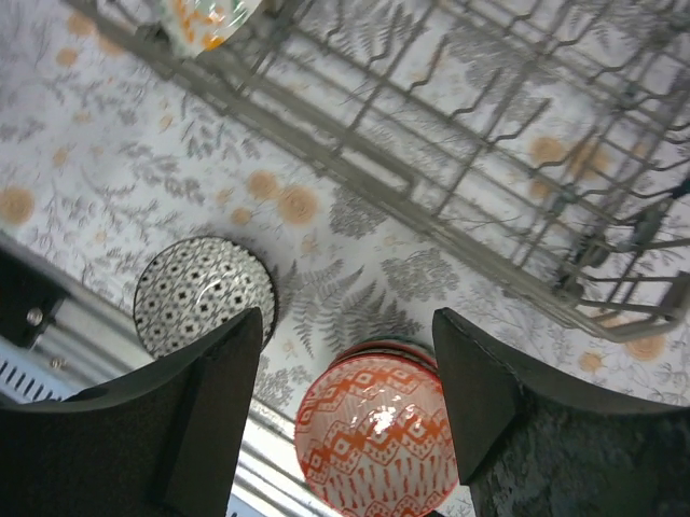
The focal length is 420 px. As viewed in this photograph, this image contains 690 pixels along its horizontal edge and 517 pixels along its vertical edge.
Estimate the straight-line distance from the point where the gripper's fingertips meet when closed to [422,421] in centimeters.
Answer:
18.4

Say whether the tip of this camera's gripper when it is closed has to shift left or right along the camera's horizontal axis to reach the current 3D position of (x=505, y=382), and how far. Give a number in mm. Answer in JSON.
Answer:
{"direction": "right", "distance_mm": 31}

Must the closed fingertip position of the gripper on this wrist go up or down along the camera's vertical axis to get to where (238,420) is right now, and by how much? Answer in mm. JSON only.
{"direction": "down", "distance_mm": 27}

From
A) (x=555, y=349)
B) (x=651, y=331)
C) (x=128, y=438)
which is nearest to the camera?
(x=128, y=438)

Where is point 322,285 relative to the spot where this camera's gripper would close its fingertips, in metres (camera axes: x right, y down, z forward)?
(-0.025, 0.003, 0.265)

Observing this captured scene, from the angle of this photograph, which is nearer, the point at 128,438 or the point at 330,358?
the point at 128,438

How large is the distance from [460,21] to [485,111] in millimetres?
98

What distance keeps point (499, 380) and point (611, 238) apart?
15.59 inches

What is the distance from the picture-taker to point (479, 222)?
412 mm

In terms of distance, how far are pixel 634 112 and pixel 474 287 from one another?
0.772 feet

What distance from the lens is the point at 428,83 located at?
421 mm

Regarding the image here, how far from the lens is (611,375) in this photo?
1.315 feet

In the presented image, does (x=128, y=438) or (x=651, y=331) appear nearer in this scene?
(x=128, y=438)

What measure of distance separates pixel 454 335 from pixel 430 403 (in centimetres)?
19.1

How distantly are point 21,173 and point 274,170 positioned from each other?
0.264 m

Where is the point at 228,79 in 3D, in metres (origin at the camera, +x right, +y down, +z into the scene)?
(-0.123, -0.188, 0.428)

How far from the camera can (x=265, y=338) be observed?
0.347 m

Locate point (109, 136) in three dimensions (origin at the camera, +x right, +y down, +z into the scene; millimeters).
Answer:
(-246, -131, 429)

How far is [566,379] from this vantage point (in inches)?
3.28

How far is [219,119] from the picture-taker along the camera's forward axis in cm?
42.7

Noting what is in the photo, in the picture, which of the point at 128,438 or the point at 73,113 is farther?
the point at 73,113

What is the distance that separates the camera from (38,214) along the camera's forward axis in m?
0.427

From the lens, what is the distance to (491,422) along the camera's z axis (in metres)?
0.091

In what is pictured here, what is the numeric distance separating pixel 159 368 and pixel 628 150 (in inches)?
18.43

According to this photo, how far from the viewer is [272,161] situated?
0.423m

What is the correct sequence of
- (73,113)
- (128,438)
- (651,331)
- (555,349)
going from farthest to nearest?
(73,113), (555,349), (651,331), (128,438)

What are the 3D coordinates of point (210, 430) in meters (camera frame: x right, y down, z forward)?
(-0.032, 0.039, 0.098)
